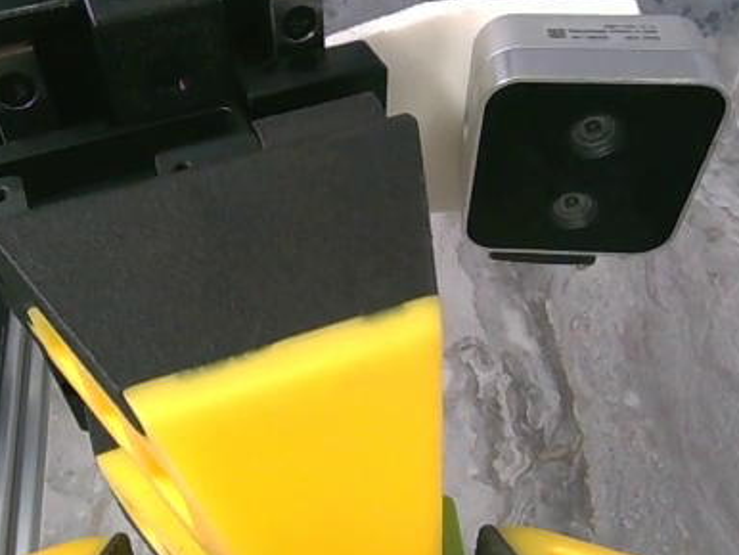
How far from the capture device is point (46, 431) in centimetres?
45.0

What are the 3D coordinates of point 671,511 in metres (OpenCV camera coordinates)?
(0.169, 0.133, 0.438)

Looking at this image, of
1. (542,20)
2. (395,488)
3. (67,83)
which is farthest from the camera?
(542,20)

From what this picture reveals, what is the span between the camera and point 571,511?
43.4 centimetres

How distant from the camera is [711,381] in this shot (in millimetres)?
494

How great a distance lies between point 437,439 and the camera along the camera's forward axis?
0.082m

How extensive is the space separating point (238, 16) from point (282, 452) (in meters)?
0.074

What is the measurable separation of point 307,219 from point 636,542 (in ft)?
1.307

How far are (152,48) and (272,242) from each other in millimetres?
40

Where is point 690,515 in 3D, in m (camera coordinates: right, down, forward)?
(0.179, 0.134, 0.437)

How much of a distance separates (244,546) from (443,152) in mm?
96

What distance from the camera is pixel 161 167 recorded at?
109 millimetres

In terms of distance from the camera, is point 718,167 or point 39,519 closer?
point 39,519

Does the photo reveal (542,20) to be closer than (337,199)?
No

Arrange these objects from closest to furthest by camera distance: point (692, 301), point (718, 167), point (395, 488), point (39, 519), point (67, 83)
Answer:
1. point (395, 488)
2. point (67, 83)
3. point (39, 519)
4. point (692, 301)
5. point (718, 167)

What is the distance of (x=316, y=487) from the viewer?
0.078m

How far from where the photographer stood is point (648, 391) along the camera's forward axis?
48.8cm

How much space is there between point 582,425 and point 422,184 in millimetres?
405

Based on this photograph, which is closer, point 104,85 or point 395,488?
point 395,488

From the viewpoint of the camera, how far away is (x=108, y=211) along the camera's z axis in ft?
0.297

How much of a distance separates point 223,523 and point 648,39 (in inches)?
4.31

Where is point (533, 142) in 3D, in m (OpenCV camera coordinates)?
(0.029, -0.024, 0.138)

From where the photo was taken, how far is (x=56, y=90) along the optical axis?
0.112 meters
